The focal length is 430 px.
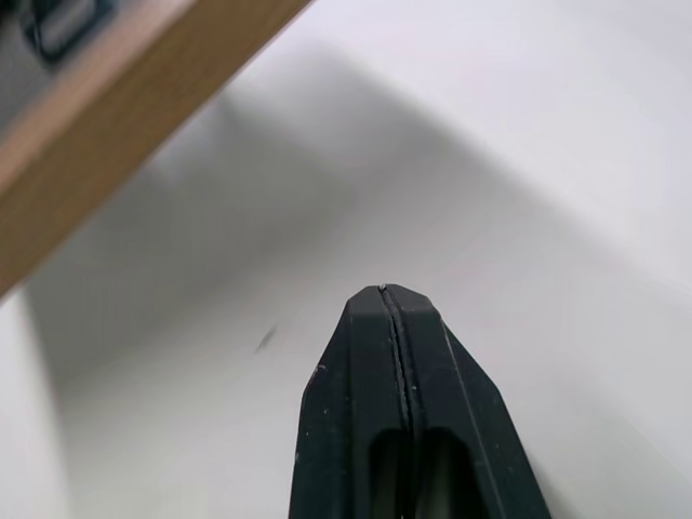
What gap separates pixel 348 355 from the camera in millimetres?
68

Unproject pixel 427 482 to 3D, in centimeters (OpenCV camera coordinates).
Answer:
(1.2, 3.1, 5.9)

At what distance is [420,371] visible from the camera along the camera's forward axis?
65 millimetres

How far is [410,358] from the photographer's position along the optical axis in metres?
0.067

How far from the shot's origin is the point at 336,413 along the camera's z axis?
0.061 metres

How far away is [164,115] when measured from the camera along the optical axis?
95mm

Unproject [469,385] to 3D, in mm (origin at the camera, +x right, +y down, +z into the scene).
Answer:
(20, 19, 65)

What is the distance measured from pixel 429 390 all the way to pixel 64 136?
0.288 feet

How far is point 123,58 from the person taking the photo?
8.6 cm

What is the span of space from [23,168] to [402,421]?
0.296ft

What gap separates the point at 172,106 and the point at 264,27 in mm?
27

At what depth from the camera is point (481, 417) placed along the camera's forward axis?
0.197 ft

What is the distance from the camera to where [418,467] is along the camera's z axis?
0.193ft

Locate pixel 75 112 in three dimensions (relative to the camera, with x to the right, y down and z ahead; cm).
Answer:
(-5.4, -3.0, 8.7)

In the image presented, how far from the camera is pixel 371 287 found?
0.092 m
